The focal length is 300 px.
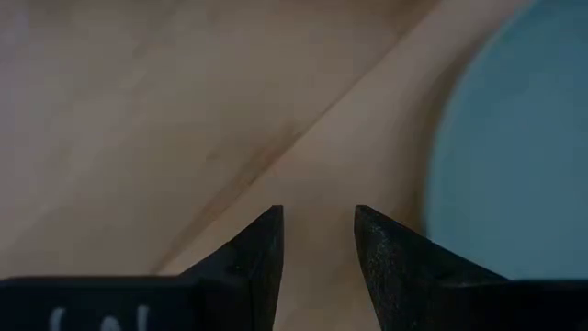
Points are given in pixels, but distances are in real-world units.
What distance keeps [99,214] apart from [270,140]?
76mm

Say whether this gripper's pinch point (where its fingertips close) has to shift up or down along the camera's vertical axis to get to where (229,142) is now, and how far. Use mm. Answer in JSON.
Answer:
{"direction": "up", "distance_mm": 30}

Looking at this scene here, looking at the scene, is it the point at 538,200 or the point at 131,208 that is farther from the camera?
the point at 538,200

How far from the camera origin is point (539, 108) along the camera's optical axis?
0.144 m

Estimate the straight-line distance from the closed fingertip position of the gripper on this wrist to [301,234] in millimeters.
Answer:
21

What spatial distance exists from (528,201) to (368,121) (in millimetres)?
92

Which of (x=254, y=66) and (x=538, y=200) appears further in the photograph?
(x=538, y=200)

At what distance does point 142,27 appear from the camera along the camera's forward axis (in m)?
0.116

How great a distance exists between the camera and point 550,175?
0.483 feet

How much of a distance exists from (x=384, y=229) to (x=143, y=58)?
0.364 ft

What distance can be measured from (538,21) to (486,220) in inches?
3.84

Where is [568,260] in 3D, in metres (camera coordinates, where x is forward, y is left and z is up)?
(0.149, -0.138, -0.047)

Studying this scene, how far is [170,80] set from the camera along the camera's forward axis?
12.1 cm

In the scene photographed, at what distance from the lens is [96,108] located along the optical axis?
0.118 m

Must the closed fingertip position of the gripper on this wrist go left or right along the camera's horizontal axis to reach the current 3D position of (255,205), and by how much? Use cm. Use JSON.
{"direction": "left", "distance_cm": 2.7}

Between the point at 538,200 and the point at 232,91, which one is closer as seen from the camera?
the point at 232,91

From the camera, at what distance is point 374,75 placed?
0.435 ft

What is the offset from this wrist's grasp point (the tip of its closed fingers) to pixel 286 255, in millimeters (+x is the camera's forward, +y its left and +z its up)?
(18, 14, -18)

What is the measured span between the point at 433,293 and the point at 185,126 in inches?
4.18

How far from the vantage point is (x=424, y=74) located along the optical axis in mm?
137

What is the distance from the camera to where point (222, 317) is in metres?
0.043

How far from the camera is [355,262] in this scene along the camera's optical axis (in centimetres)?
12.8

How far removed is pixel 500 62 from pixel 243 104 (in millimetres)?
122

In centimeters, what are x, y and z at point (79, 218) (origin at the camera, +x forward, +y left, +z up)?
(11.8, 8.7, -2.0)

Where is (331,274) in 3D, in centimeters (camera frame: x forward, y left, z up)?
(12.6, -1.5, -4.5)
